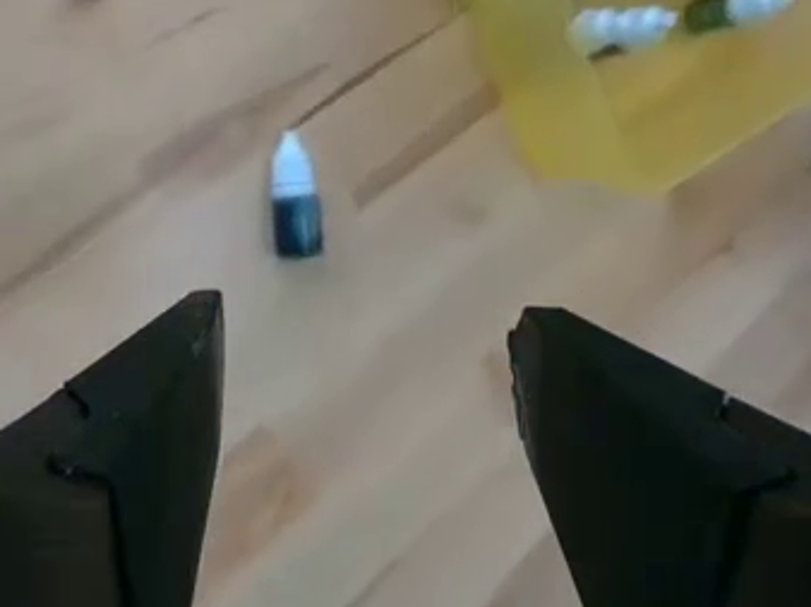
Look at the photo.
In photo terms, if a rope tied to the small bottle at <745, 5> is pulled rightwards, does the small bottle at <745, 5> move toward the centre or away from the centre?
away from the centre
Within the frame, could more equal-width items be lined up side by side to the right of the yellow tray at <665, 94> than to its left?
no
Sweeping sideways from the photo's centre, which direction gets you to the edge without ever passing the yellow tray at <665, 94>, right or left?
left
